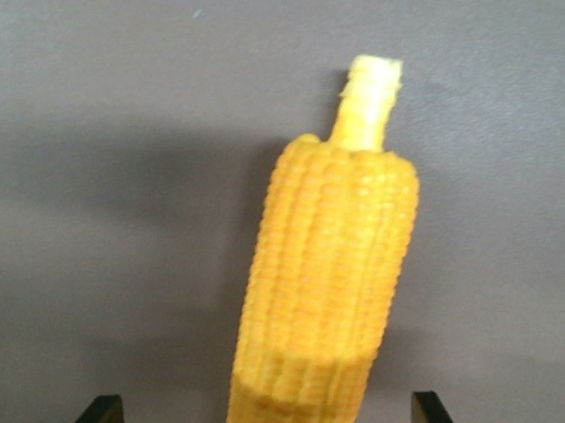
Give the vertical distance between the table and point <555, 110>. Around 0.0 cm
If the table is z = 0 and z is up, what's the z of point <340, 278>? Around 4.4 cm
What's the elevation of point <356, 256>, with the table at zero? Around 4.3 cm
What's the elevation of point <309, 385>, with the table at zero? Around 4.5 cm
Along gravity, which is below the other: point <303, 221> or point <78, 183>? Point <78, 183>
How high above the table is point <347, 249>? Around 4.3 cm
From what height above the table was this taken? Around 18.7 cm
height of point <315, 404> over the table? Around 4.5 cm
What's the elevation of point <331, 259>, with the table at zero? Around 4.4 cm
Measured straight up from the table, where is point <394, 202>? Around 3.8 cm
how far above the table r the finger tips Around 3.7 cm
